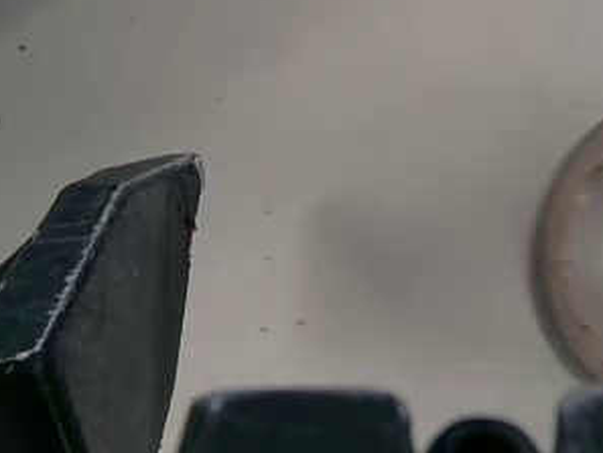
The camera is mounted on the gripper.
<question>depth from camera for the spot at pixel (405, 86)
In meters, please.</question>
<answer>0.140 m</answer>
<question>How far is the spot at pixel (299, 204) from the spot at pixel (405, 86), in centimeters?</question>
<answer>2.8 cm</answer>
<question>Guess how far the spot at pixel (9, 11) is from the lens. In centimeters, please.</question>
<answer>15.2 cm</answer>
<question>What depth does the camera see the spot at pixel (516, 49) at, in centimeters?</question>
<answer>13.7 cm</answer>
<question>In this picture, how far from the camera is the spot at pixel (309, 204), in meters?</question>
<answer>0.139 m</answer>
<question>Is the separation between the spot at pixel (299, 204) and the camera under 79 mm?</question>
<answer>Nope</answer>
